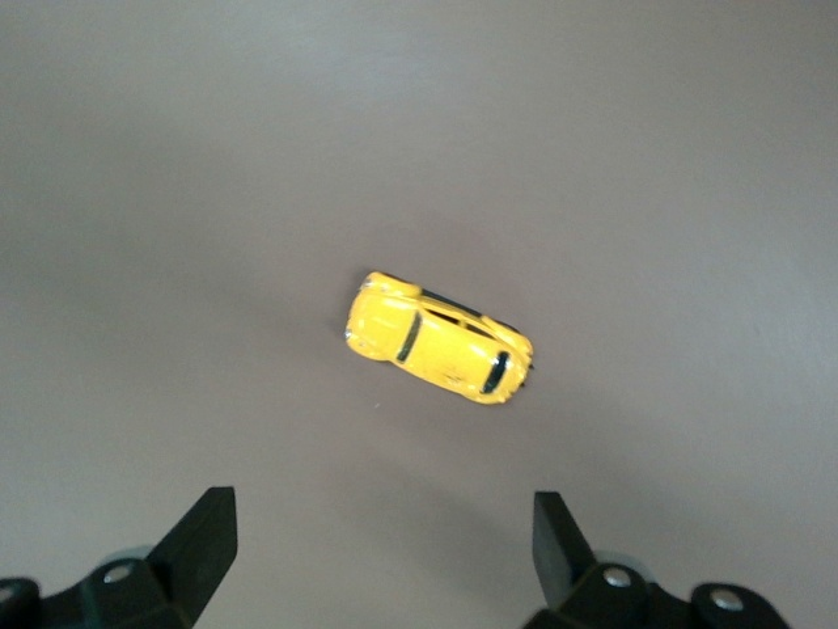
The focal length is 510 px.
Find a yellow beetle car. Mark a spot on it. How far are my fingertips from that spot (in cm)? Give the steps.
Where the fingertips would meet: pixel (388, 501), depth ~ 16.4 cm
Yellow beetle car: pixel (447, 343), depth ~ 26.3 cm
Ahead = object depth - fingertip depth = 26.3 - 16.4 = 9.9 cm
Right of the fingertips ~ 2.4 cm
Down from the fingertips ~ -4.6 cm
Total distance = sqrt(ahead**2 + right**2 + down**2) = sqrt(9.9**2 + 2.4**2 + (-4.6)**2) = 11.2 cm
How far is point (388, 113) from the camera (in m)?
0.278
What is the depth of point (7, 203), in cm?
30.5
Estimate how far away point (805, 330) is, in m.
0.280
